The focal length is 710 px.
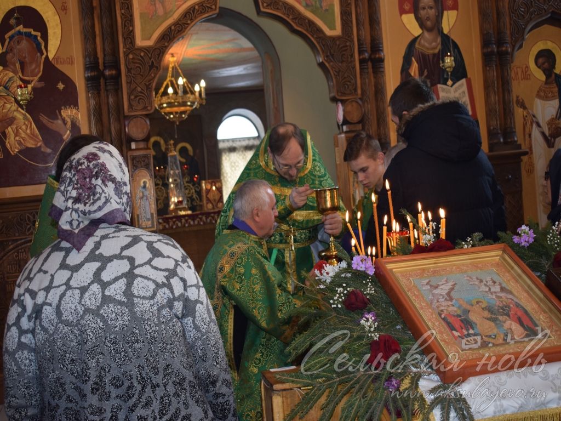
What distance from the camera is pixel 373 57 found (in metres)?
6.90

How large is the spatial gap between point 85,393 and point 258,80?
16.3m

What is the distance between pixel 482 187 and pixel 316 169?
65.4 inches

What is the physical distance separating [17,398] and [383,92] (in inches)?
217

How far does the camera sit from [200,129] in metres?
18.6

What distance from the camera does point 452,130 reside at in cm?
275

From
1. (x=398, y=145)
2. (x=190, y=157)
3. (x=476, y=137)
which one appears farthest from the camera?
(x=190, y=157)

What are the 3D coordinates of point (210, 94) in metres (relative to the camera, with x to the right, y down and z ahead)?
(-1.86, -3.07, 18.64)

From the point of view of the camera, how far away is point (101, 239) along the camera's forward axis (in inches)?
78.8

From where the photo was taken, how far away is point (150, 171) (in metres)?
6.16

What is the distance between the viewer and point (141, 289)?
77.2 inches

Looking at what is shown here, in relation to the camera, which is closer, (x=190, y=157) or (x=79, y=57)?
(x=79, y=57)

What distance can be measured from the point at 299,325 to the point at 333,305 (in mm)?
860

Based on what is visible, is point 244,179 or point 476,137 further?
point 244,179

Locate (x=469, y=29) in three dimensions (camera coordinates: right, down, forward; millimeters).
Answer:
(1954, -1863, 7301)

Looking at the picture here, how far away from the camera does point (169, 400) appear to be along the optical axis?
1995 millimetres

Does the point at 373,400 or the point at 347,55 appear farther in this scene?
the point at 347,55

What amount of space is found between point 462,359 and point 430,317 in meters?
0.16

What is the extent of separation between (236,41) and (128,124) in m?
7.20

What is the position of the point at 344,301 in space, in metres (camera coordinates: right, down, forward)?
(0.19, 0.27, 2.07)

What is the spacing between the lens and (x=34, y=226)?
20.4ft

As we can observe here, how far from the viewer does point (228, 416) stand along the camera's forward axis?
7.17 feet

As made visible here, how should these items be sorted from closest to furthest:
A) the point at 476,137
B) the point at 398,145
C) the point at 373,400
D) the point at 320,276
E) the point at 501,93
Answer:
1. the point at 373,400
2. the point at 320,276
3. the point at 476,137
4. the point at 398,145
5. the point at 501,93
